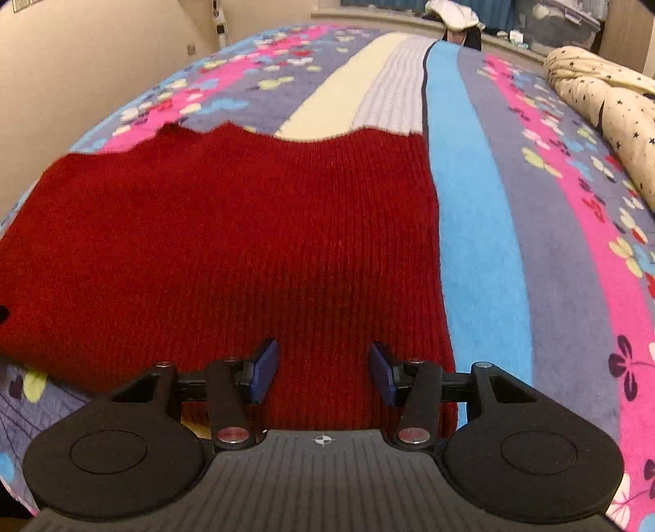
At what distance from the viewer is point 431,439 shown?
2.18 inches

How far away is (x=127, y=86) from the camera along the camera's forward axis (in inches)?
45.71

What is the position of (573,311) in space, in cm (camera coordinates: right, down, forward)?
(23.0, 3.4, 21.2)

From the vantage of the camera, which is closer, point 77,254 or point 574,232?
point 77,254

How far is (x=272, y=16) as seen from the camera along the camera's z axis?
1442 millimetres

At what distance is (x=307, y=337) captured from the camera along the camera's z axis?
167 mm

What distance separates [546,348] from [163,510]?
25.8 centimetres

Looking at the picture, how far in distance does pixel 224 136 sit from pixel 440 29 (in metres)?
1.850

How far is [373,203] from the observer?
215 mm

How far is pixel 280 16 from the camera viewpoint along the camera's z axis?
1.446m

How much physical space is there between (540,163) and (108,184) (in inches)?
23.07

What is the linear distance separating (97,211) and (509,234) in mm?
405

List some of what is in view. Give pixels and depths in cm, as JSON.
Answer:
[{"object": "blanket", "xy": [483, 254], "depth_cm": 24.8}]

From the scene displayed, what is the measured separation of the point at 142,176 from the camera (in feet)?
0.864

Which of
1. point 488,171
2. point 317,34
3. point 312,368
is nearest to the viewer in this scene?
point 312,368

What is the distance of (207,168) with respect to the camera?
264 mm

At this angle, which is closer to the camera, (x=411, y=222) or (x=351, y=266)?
(x=351, y=266)

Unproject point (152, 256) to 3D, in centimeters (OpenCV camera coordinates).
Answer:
(-12.6, -1.3, 20.1)
